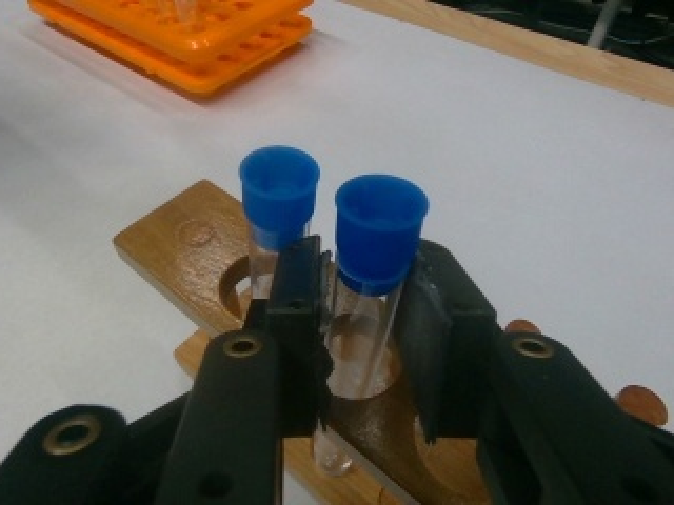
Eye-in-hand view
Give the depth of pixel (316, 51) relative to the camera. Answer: 37.0 cm
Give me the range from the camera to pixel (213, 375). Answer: 6.3 cm
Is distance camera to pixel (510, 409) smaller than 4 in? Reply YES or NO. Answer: YES
